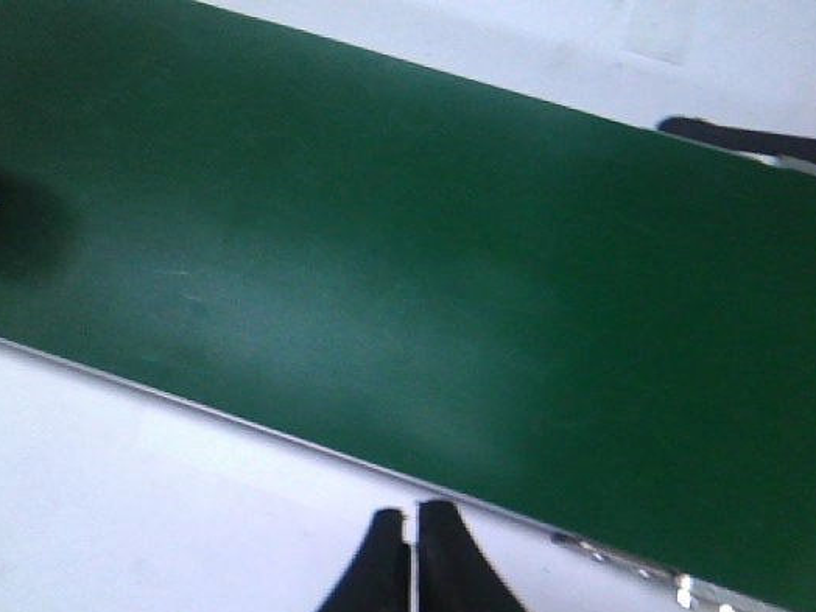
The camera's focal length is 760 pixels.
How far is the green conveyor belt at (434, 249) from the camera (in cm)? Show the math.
True size ~ 14.7 cm
Opposite edges: (368, 459), (486, 87)
Apparent size = sqrt((486 - 368)**2 + (459 - 87)**2) = 390 px
Depth = focal length * true size / apparent size = 760 * 14.7 / 390 = 28.6 cm
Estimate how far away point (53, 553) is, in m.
0.33
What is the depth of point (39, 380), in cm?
34.8
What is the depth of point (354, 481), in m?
0.33
